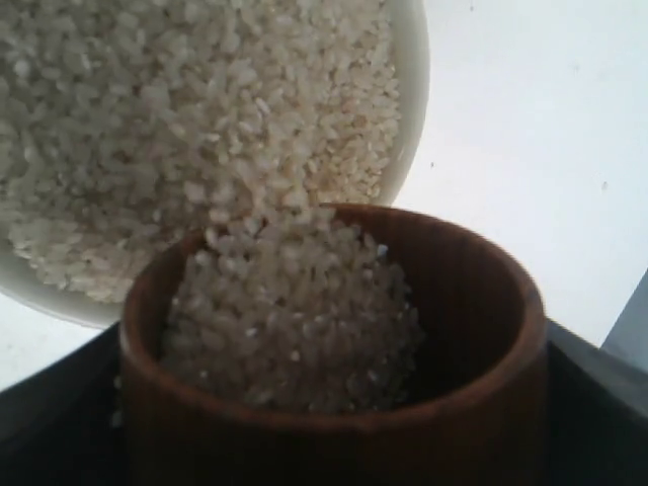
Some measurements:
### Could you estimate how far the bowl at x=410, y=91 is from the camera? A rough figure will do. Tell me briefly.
Depth: 15 centimetres.

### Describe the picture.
A reddish-brown round container holding white rice grains is close to the camera, with more grains in a pale round dish on a white surface behind it.

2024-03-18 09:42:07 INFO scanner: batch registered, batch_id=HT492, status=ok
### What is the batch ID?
HT492

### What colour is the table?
The table is white.

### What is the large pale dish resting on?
It is resting on a flat surface.

